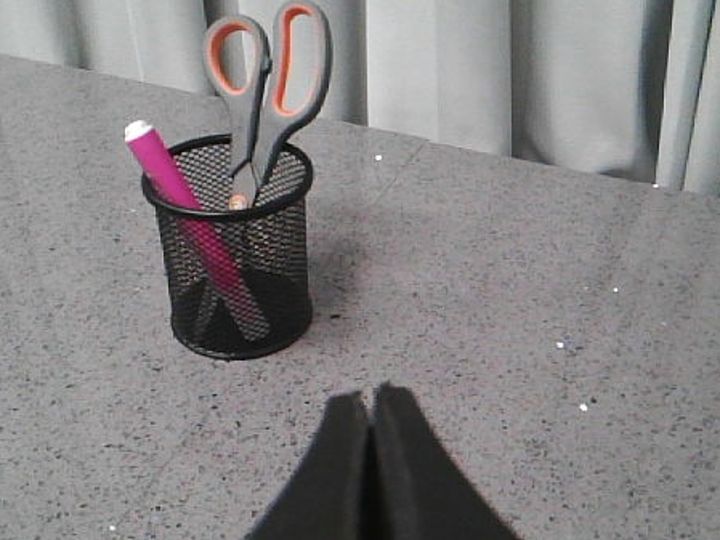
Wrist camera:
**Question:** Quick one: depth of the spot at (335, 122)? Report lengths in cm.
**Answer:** 67.8

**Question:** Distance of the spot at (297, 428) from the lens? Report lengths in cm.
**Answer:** 39.7

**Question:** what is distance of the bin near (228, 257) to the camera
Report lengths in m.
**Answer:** 0.412

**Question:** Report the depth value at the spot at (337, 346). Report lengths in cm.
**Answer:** 44.7

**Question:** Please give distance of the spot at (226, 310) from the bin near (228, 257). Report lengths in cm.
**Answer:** 3.7

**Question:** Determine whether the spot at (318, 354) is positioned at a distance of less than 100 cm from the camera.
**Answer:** Yes.

